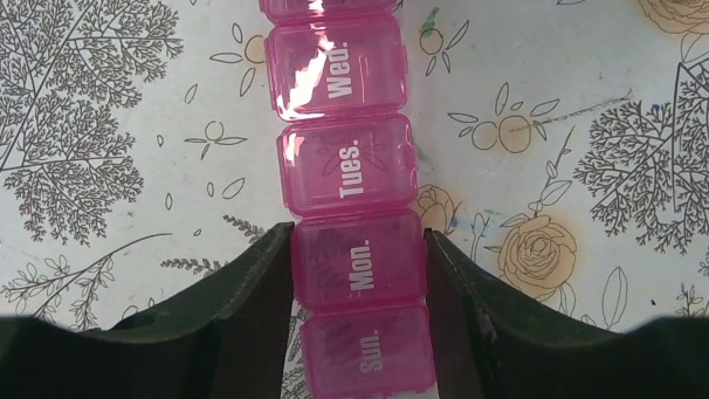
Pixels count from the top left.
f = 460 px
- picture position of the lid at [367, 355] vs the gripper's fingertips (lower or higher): lower
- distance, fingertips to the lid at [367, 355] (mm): 36
